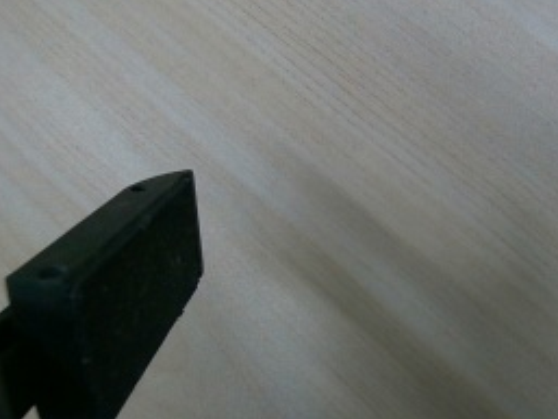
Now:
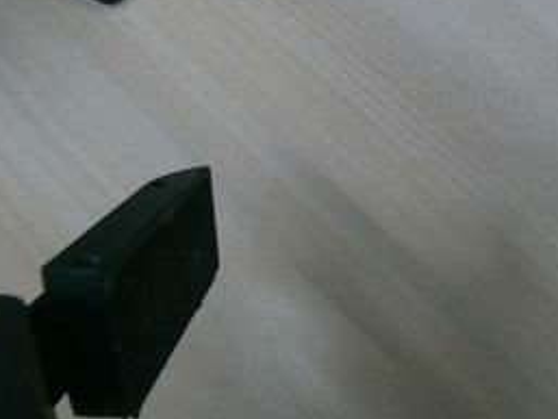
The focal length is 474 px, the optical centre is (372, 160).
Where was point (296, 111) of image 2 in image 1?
[235, 96]
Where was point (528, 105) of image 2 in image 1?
[466, 78]
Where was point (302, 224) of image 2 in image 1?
[245, 208]
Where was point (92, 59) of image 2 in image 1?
[34, 54]
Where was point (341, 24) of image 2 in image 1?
[277, 7]
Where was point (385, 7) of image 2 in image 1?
out of view
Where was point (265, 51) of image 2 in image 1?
[203, 37]
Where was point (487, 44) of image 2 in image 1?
[423, 19]
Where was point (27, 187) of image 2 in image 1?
out of view
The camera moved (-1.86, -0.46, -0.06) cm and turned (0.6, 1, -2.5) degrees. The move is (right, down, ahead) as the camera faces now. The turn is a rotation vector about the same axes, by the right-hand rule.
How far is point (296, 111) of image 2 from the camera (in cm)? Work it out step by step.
In image 1: (235, 96)
Lens distortion: small
With the camera's turn undone = (235, 96) rotated by (-0.6, -1, 2.5) degrees = (229, 95)
Parallax in x = 229 - 296 = -67 px
Pixels from centre = 229 - 372 = -143 px
Depth = (focal length * move right - pixels from centre * move ahead) / parallax = (474 * (-1.86) - (-143) * (-0.06)) / (-67) = (-881.64 - 8.58) / (-67) = -890.22 / (-67) = 13.3 cm
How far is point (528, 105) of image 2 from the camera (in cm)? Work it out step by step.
In image 1: (466, 78)
Lens distortion: small
With the camera's turn undone = (466, 78) rotated by (-0.6, -1, 2.5) degrees = (461, 87)
Parallax in x = 461 - 528 = -67 px
Pixels from centre = 461 - 372 = 89 px
Depth = (focal length * move right - pixels from centre * move ahead) / parallax = (474 * (-1.86) - 89 * (-0.06)) / (-67) = (-881.64 - (-5.34)) / (-67) = -876.3 / (-67) = 13.1 cm
